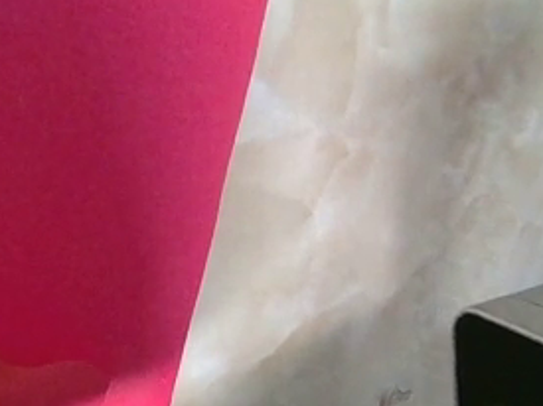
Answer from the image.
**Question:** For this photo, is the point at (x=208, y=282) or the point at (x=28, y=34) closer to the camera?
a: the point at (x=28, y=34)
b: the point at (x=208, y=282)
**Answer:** a

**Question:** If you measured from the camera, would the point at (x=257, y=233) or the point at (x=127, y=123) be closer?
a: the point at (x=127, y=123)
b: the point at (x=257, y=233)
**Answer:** a

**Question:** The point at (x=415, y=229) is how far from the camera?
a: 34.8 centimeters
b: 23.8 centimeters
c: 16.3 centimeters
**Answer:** c

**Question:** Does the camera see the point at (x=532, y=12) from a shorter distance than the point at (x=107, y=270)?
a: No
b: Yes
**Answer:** a

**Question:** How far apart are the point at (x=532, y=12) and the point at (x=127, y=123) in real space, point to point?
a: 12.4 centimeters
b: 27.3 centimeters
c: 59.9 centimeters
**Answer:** a

